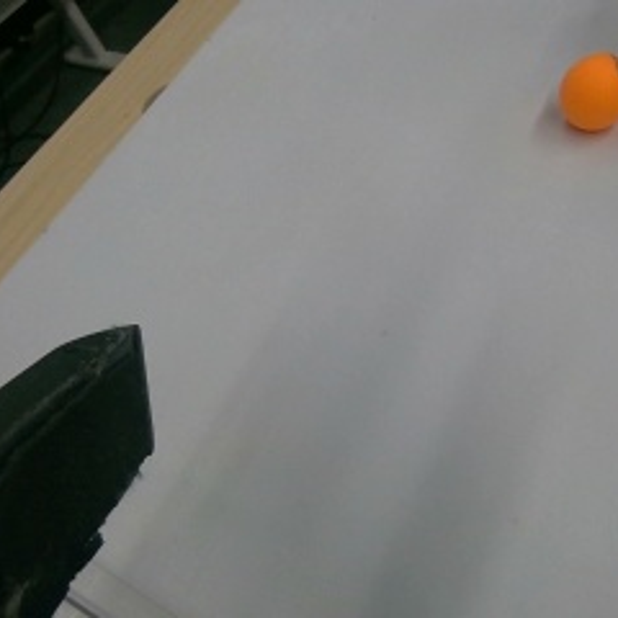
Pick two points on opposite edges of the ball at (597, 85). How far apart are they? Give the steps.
Real size ≈ 4.2 cm
Endpoints: (597, 52), (597, 132)
Apparent size = 132 − 52 = 80 px
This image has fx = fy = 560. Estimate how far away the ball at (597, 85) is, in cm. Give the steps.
Distance from the camera = focal length × real size ÷ apparent size = 560 × 4.2 ÷ 80 = 29.4 cm
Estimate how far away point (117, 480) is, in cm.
7.8
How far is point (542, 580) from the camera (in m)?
0.216
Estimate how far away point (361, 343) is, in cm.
28.5
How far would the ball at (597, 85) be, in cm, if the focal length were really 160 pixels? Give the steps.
Distance from the camera = focal length × real size ÷ apparent size = 160 × 4.2 ÷ 80 = 8.4 cm
